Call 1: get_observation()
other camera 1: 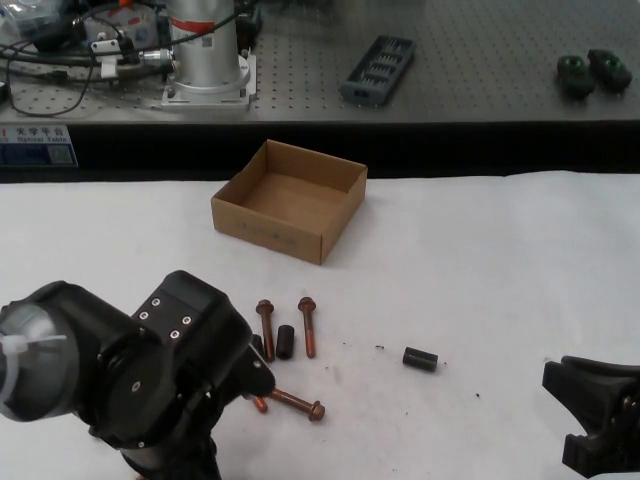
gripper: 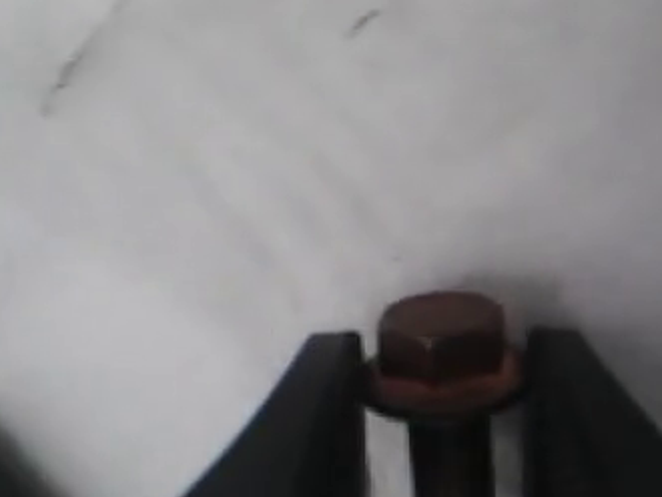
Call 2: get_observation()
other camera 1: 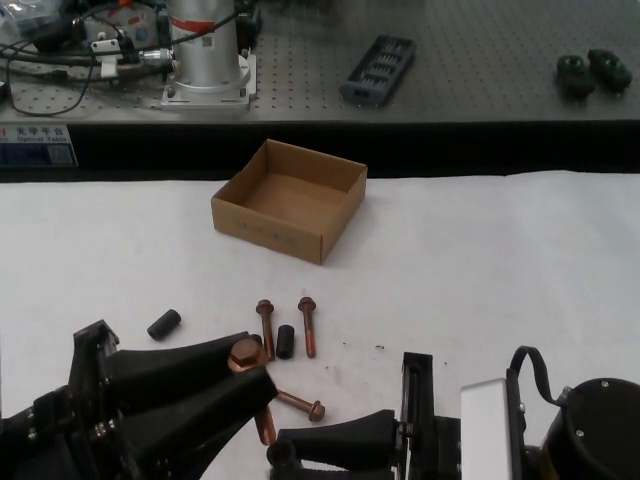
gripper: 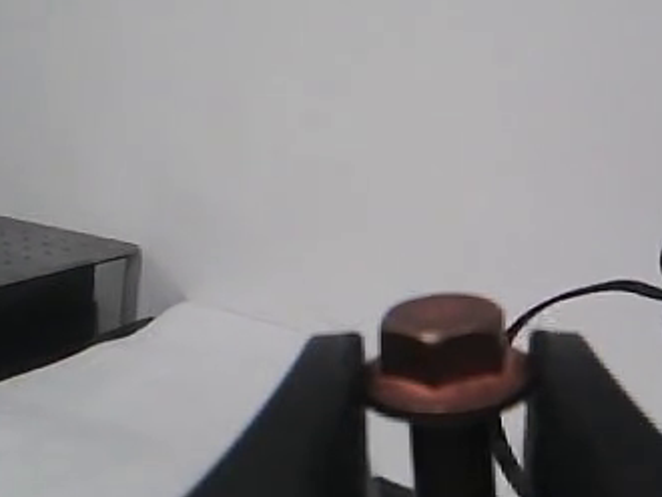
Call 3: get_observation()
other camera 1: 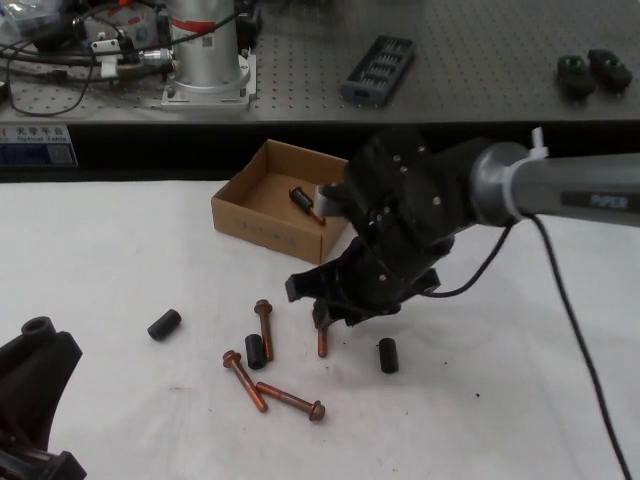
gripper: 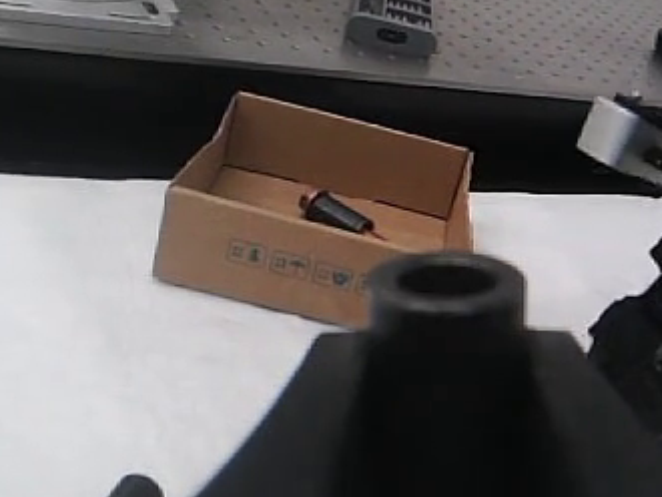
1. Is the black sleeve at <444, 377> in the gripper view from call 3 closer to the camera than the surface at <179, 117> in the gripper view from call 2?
Yep.
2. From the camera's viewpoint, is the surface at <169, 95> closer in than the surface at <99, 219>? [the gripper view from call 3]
Nope.
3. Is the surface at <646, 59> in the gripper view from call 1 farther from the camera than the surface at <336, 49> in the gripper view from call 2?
Nope.
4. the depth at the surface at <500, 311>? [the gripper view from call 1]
About 0.11 m.
